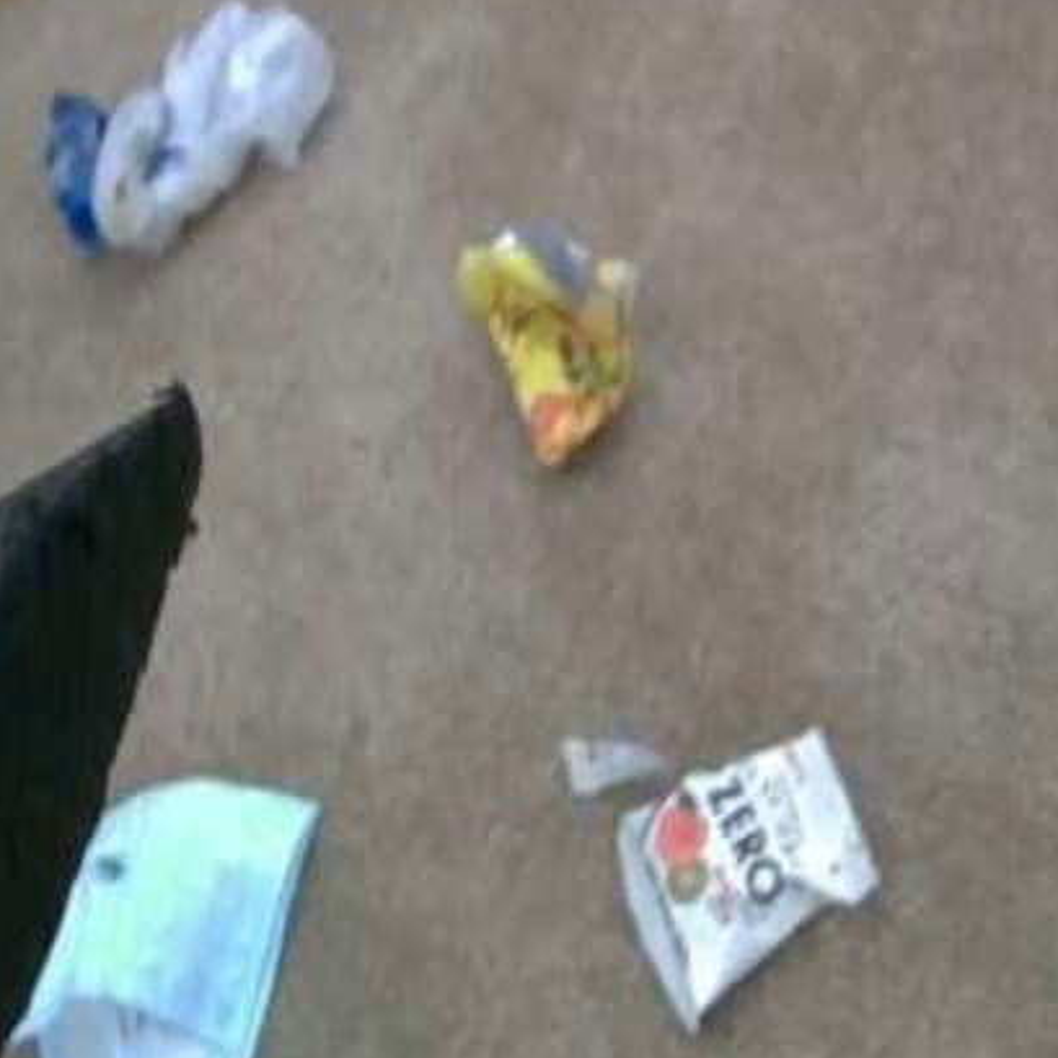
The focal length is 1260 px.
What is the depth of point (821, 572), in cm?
45.5
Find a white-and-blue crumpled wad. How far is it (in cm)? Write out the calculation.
Position in the image: (187, 122)
Opposite edges: (55, 204), (328, 52)
Span in the image = sqrt((328 - 55)^2 + (204 - 52)^2) = 312 px
Actual span: about 15.5 cm
Depth = focal length * actual span / span in the image = 1260 * 15.5 / 312 = 62.6 cm
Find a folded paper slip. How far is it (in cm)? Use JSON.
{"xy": [177, 948], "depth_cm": 44.8}
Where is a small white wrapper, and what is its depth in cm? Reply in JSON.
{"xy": [741, 854], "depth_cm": 40.3}
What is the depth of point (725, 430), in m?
0.49
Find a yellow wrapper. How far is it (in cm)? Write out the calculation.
Position in the image: (560, 345)
Opposite edges: (499, 363), (634, 298)
Span in the image = sqrt((634 - 499)^2 + (363 - 298)^2) = 150 px
Actual span: about 6.0 cm
Depth = focal length * actual span / span in the image = 1260 * 6.0 / 150 = 50.4 cm
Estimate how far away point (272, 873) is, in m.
0.45
